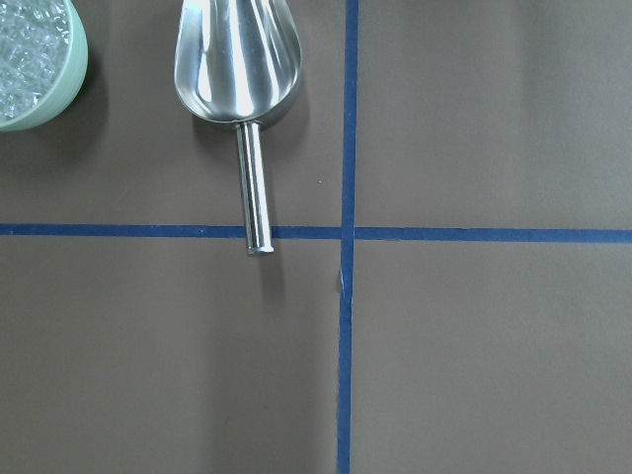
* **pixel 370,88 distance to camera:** 0.36 metres.
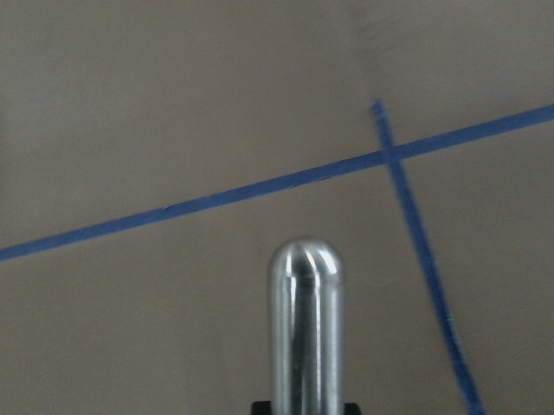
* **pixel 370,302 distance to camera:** 0.26 metres.
